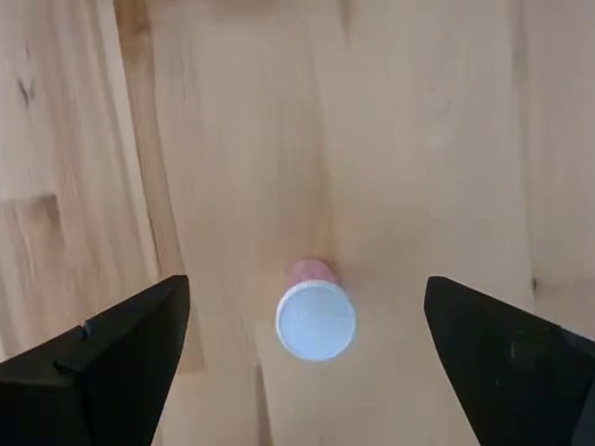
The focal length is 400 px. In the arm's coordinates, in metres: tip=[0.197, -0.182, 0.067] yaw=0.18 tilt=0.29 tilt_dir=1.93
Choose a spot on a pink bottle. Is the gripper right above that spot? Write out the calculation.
Pink bottle: pixel (312, 309)
Where the gripper would land: (310, 257)
Gap right in the picture: about -0.001 m
Gap up in the picture: about -0.009 m
Picture right, in the arm's axes = (cos(yaw), sin(yaw)) = (cos(0.18), sin(0.18)) = (0.984, 0.179)
Picture up, in the arm's axes = (-sin(yaw), cos(yaw)) = (-0.179, 0.984)
Move = gap right * picture right + gap up * picture up = -0.001 * (0.984, 0.179) + (-0.009) * (-0.179, 0.984) = (0.001, -0.009) m
Goal = tip + move = (0.197, -0.182) + (0.001, -0.009) = (0.198, -0.191) m
Distance to move = sqrt(0.001^2 + (-0.009)^2) = 0.009 m
Lined up (within 0.02 m)? 0.009 < 0.02, so yes
